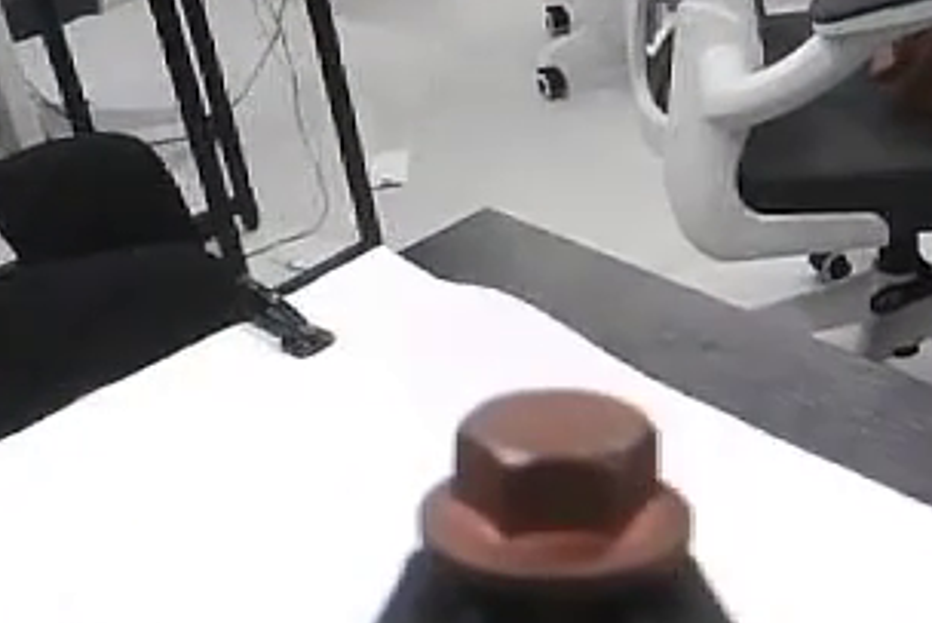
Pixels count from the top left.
**Please work out how wide the copper bolt at column 559, row 495 is. I need it in cm. Just the number.**
1.7

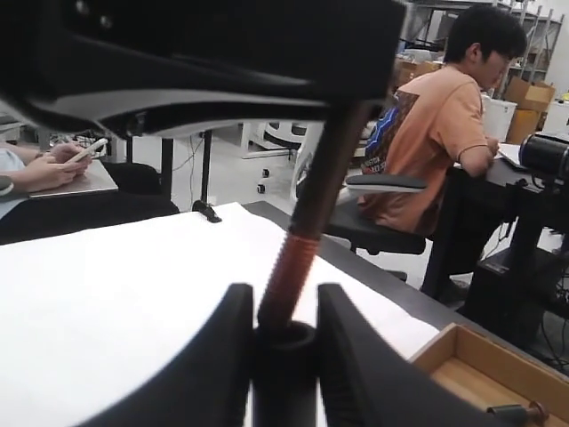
**Please work out how wide the sleeve is. I need it in cm. Just the number.**
19.9

